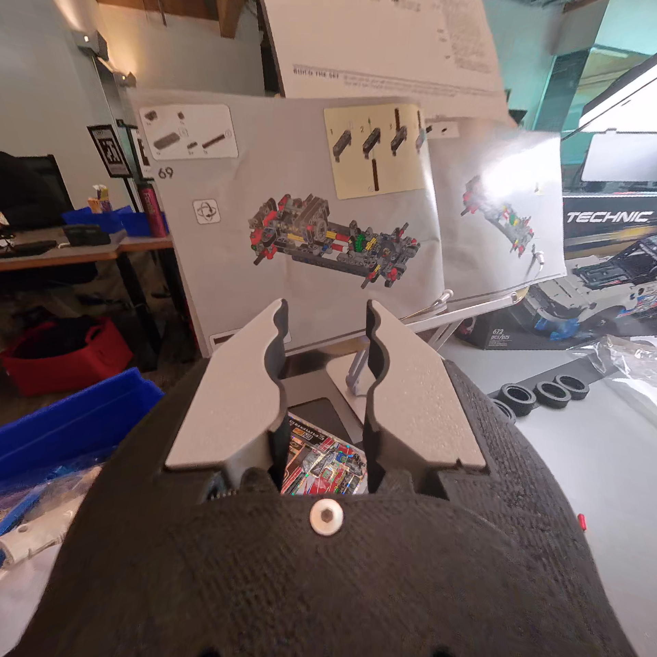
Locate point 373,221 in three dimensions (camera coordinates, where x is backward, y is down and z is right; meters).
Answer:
(-0.245, -0.095, 0.040)

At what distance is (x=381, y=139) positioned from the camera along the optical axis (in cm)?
23.2

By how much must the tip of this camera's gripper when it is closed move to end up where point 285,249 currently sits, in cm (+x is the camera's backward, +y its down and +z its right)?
(-6.9, -4.9, -3.5)

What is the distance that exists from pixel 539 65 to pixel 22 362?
6.984 meters

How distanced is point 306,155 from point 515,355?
49.8 cm

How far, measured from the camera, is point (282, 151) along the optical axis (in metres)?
0.207

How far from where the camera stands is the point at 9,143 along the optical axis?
9.373ft

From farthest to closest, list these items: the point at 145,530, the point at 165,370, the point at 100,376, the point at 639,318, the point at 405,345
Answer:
the point at 165,370 > the point at 100,376 > the point at 639,318 > the point at 405,345 > the point at 145,530

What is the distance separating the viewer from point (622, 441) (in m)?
0.350

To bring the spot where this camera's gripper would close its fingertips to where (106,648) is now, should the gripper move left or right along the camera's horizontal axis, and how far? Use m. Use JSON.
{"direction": "left", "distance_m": 0.030}

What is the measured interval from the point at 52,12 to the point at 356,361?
15.342 ft

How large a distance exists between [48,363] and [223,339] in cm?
164.6

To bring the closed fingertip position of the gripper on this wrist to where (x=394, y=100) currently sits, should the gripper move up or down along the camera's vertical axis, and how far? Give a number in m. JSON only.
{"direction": "up", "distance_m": 0.175}

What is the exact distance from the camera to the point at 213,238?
0.660 ft

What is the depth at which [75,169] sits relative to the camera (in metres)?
3.130

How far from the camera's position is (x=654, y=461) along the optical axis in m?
0.327

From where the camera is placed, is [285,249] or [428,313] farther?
[428,313]

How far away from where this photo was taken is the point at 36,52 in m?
2.693

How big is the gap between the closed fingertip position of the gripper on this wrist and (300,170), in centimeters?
12.7

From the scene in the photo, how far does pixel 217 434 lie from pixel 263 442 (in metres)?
0.012

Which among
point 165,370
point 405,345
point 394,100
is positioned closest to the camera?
point 405,345

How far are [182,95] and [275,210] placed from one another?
0.283 ft

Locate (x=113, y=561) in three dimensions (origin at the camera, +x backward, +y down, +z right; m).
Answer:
(-0.048, 0.040, -0.037)

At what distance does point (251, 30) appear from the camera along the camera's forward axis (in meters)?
4.974

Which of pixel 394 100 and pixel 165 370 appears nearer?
pixel 394 100

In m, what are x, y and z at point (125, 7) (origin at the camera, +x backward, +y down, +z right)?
(-4.373, -5.089, -3.216)

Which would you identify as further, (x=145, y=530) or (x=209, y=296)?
(x=209, y=296)
